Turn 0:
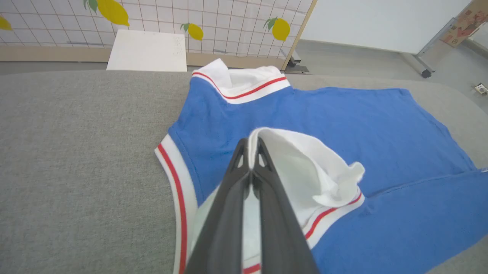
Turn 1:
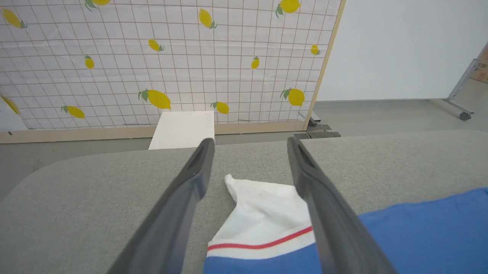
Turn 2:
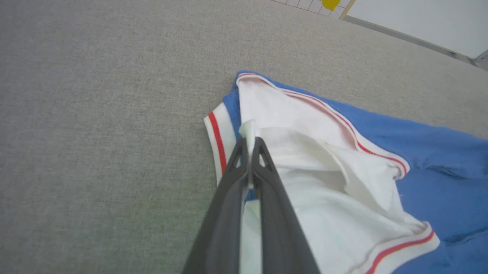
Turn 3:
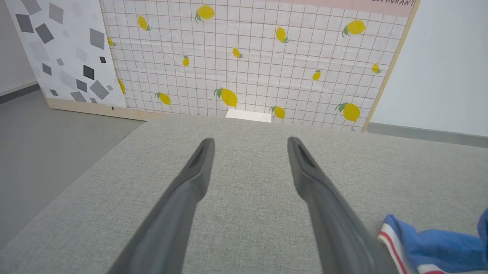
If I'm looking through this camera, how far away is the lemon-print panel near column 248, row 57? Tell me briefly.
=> I'd estimate 0.760 m.
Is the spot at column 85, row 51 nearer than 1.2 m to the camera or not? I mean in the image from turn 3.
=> yes
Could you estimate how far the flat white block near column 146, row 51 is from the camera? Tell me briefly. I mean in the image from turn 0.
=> Maybe 0.552 m.
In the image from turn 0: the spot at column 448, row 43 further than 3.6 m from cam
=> no
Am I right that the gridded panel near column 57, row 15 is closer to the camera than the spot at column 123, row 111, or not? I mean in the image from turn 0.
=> no
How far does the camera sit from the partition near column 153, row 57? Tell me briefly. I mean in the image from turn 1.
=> The depth is 0.615 m.
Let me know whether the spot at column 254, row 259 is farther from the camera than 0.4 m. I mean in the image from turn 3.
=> no
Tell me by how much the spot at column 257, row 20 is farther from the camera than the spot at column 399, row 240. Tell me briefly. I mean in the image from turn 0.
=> That's about 0.467 m.
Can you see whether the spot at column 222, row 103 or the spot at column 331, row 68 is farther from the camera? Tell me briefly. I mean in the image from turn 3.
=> Farther: the spot at column 222, row 103
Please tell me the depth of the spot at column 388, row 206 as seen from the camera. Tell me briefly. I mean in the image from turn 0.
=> The camera is 0.197 m from the spot at column 388, row 206.
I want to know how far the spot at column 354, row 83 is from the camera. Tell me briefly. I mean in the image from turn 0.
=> Looks like 0.344 m.
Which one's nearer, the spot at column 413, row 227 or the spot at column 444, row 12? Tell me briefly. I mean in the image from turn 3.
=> That would be the spot at column 413, row 227.
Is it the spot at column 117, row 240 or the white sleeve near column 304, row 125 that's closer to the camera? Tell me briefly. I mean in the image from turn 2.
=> Pretty sure it's the spot at column 117, row 240.
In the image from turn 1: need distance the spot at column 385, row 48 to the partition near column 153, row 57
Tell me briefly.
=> roughly 1.030 m
